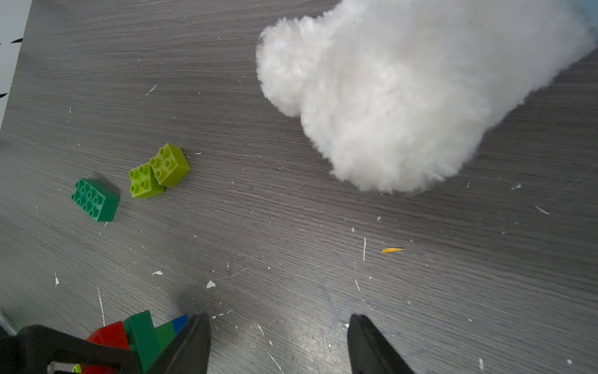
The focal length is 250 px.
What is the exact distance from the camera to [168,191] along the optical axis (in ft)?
0.93

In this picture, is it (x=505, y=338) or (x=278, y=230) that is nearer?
(x=505, y=338)

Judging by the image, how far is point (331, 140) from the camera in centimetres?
9.2

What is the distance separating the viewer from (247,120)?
0.839 ft

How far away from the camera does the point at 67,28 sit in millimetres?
423

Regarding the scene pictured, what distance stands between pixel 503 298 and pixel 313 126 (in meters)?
0.17

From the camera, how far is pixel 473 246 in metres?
0.18

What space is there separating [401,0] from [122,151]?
0.35 m

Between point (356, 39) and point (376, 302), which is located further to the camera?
point (376, 302)

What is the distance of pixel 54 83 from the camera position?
16.48 inches

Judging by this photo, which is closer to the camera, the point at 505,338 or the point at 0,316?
the point at 505,338

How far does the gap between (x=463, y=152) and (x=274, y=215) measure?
172 mm

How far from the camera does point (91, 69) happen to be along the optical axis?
37.7 cm

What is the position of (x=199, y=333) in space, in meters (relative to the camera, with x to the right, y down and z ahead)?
(-0.033, 0.045, 0.082)

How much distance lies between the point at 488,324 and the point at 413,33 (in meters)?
0.18

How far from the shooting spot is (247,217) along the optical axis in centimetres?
24.3

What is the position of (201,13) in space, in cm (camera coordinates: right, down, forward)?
(-12.2, -19.9, 30.0)
